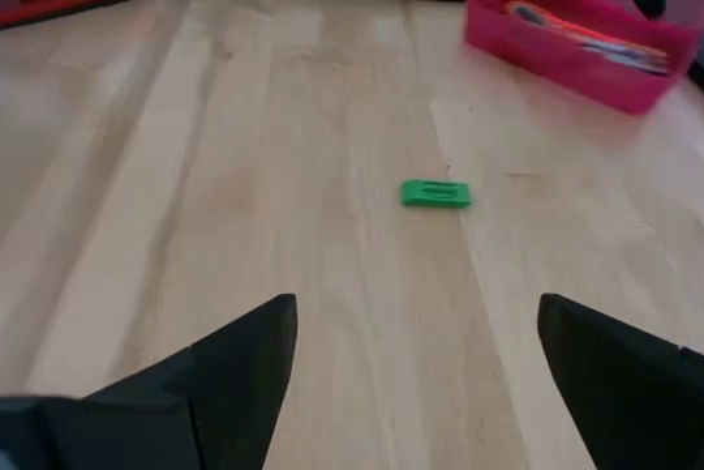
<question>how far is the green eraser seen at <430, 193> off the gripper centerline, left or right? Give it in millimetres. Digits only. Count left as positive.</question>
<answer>-27</answer>
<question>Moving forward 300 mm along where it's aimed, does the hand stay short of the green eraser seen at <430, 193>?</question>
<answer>No</answer>
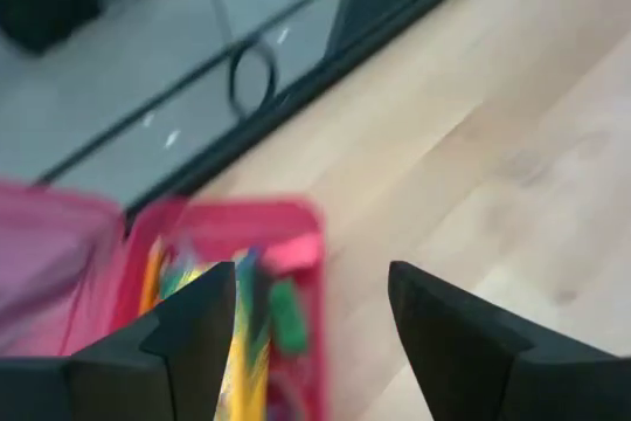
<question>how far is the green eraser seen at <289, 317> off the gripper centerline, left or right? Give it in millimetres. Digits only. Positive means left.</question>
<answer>+5</answer>
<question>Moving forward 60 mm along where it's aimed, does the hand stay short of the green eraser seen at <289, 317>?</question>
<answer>Yes</answer>
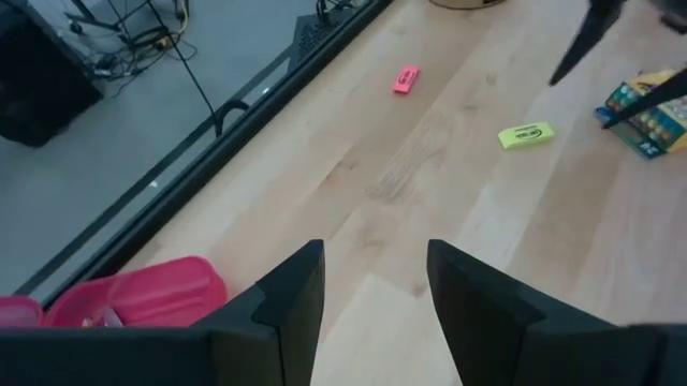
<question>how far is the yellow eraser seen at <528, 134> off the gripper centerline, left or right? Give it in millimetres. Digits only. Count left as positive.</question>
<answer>-171</answer>
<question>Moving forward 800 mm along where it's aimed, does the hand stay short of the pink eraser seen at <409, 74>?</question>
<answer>No</answer>
